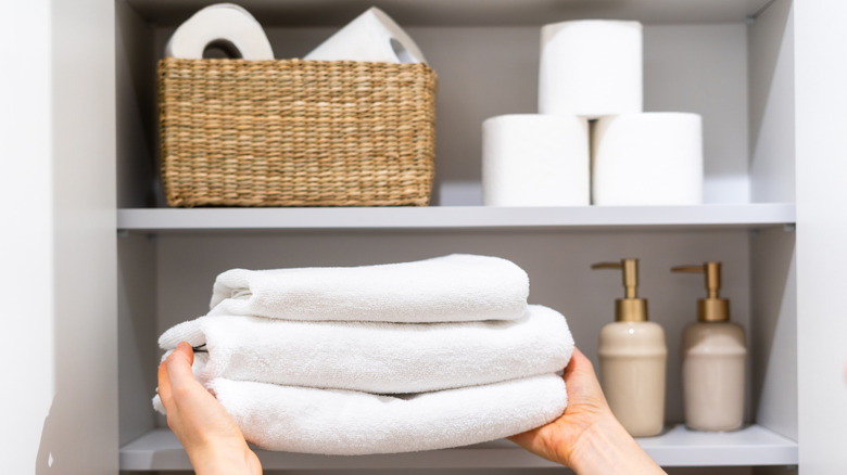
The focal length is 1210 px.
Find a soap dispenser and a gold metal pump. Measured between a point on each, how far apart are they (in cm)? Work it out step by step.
Soap dispenser: pixel (632, 359), depth: about 123.4 cm
Gold metal pump: pixel (631, 294), depth: about 125.8 cm
Gap across the image: about 6.5 cm
Depth gap = 125.8 - 123.4 = 2.4 cm
Total distance = sqrt(gap across the image^2 + depth gap^2) = sqrt(6.5^2 + 2.4^2) = 6.9 cm
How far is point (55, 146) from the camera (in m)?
1.032
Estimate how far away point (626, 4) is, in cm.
128.3
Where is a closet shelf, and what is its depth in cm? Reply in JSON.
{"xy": [449, 219], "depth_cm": 117.9}
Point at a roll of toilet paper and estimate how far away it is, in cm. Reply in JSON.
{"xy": [369, 41], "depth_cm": 120.0}
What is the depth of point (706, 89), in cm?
136.0
